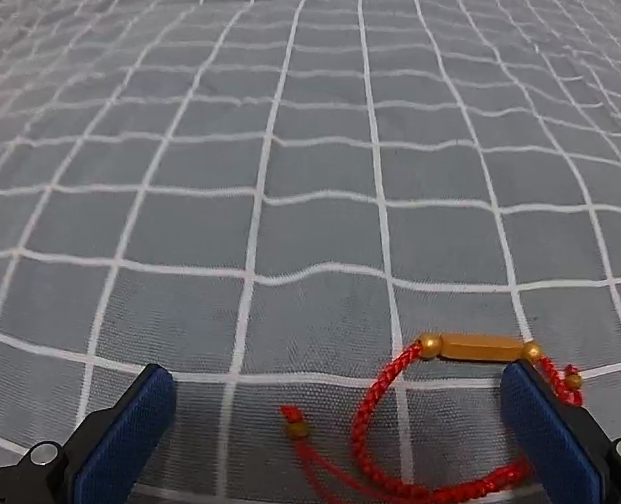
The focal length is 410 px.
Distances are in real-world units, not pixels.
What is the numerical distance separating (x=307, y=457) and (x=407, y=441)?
0.028 m

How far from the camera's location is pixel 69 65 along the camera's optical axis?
250 mm

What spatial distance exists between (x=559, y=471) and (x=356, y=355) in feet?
0.220

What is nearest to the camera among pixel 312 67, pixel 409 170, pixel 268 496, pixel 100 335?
pixel 268 496

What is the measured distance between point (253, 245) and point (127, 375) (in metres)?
0.062

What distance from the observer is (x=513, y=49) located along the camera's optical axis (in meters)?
0.266

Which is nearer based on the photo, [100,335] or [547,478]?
[547,478]

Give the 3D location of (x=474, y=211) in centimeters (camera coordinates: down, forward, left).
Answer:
(-1.7, 15.6, -6.6)

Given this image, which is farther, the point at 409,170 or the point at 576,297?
the point at 409,170

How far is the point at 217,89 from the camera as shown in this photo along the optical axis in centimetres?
21.2

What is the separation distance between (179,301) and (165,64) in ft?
0.590

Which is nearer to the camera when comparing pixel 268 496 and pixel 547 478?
pixel 547 478

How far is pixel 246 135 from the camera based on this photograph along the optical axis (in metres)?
0.184

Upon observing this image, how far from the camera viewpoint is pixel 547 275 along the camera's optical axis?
13.9 centimetres

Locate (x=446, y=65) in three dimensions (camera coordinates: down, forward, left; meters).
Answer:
(-0.122, 0.235, -0.086)

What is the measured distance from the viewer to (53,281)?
5.24 inches

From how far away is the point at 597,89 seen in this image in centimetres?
24.4

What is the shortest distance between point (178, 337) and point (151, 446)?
0.039 metres

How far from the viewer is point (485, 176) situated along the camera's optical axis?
0.168 meters

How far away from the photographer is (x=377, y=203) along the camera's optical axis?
0.158 metres

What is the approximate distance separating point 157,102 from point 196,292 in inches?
5.05

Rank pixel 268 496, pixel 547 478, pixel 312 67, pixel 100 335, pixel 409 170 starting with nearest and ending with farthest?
pixel 547 478
pixel 268 496
pixel 100 335
pixel 409 170
pixel 312 67

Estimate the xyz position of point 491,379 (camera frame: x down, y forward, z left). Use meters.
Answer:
(0.039, 0.113, -0.055)
